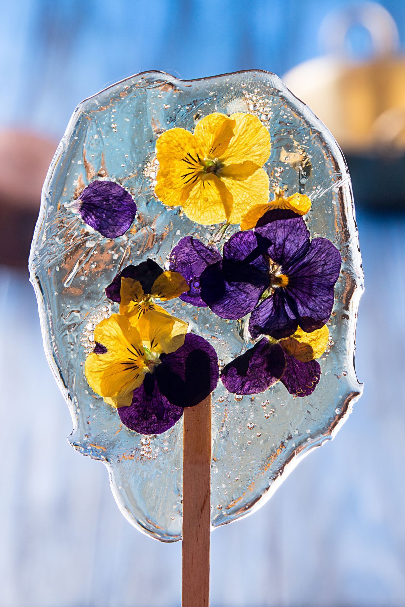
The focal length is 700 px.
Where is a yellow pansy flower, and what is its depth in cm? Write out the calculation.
Location: (214, 168)
Opposite edges: (157, 196), (269, 140)
Apparent size = √((269 - 157)² + (196 - 140)²) = 125 px
Real size ≈ 3.5 cm
Depth = focal length · real size / apparent size = 700 · 3.5 / 125 = 19.6 cm
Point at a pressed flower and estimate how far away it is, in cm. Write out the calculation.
Location: (274, 277)
Opposite edges: (201, 291), (340, 263)
Apparent size = √((340 - 201)² + (291 - 263)²) = 142 px
Real size ≈ 3.9 cm
Depth = focal length · real size / apparent size = 700 · 3.9 / 142 = 19.2 cm
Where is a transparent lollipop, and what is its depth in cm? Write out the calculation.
Location: (197, 286)
Opposite edges: (194, 82), (215, 526)
Apparent size = √((215 - 194)² + (526 - 82)²) = 444 px
Real size ≈ 12.6 cm
Depth = focal length · real size / apparent size = 700 · 12.6 / 444 = 19.9 cm
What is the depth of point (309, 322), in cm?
19.4
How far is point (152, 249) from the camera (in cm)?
19.8
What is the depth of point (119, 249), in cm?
19.9
